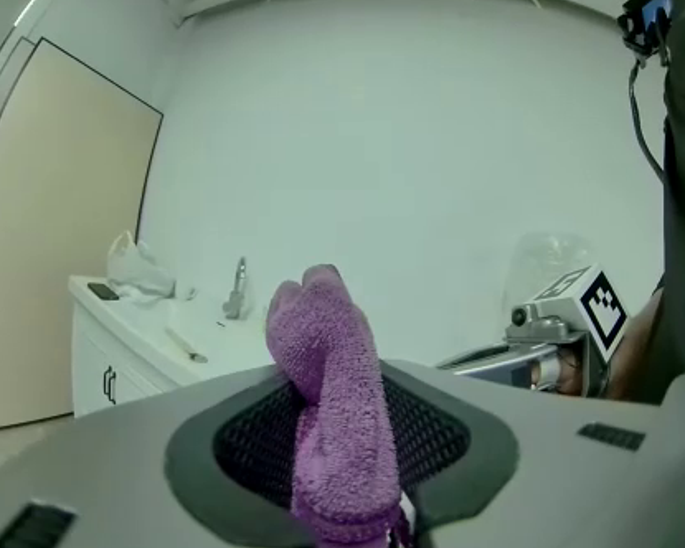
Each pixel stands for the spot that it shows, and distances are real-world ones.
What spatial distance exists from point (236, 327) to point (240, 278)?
204 millimetres

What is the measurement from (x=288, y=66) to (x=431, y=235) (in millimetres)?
1100

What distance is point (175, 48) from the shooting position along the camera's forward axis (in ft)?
4.08

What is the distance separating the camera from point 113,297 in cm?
74.2

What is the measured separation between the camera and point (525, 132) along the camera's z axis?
2.366 feet

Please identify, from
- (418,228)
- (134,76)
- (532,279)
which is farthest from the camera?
(134,76)

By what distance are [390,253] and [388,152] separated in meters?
0.39

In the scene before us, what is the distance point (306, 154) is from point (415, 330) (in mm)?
813

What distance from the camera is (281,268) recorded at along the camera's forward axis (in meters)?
0.98

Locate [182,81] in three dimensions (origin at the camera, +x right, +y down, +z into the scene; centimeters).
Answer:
(-110.7, -128.9, 121.9)

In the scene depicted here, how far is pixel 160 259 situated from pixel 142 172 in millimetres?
611

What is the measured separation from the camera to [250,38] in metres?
1.07

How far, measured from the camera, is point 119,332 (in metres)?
0.57

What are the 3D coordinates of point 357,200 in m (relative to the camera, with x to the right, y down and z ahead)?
(0.056, -0.274, 0.899)

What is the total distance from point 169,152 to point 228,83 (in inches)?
21.69

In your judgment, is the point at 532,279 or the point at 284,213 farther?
the point at 284,213

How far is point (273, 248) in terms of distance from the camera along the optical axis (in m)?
0.99

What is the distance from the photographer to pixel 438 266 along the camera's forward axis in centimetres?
82.2

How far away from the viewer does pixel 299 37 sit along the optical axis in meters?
0.98

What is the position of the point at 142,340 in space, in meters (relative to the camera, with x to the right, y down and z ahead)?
(-0.510, 0.187, 0.538)

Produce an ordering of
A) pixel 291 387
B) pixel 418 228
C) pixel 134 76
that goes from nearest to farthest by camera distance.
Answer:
pixel 291 387, pixel 418 228, pixel 134 76

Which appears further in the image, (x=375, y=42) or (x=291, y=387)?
(x=375, y=42)

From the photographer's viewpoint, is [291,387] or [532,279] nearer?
[291,387]
